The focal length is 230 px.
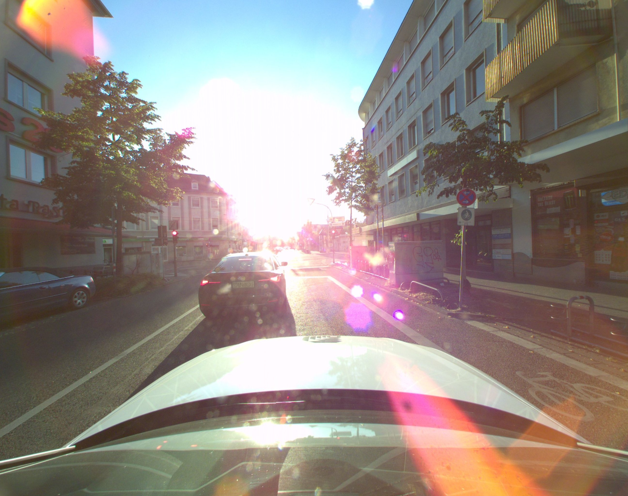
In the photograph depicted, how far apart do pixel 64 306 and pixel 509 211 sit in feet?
50.6

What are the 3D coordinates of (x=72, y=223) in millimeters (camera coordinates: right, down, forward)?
(-10141, -933, 9696)

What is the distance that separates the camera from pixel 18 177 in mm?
11085

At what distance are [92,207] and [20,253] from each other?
3.36 metres

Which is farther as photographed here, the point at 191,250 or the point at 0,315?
the point at 191,250

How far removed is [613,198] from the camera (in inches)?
254

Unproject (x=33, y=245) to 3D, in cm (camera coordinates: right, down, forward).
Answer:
(-1229, -4, 1012)

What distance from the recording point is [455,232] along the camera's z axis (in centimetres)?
1338

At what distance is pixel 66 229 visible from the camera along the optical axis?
10.4 meters

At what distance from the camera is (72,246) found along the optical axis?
12.0 meters

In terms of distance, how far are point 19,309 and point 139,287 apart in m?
4.40

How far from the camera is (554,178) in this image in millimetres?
7879

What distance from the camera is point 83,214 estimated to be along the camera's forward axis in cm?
946

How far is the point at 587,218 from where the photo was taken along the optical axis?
7.01m

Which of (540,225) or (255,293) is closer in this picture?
(255,293)

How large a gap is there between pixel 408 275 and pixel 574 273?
16.1ft

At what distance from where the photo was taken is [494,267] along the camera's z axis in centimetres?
1022

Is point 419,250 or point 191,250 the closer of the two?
point 419,250

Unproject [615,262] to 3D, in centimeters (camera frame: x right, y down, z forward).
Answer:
(822, 43, 651)

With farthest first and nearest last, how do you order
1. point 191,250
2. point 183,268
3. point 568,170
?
point 191,250
point 183,268
point 568,170

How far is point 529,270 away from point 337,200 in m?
10.7

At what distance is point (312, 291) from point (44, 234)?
10170 millimetres

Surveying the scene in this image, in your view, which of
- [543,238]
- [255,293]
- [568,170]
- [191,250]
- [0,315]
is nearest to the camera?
[255,293]
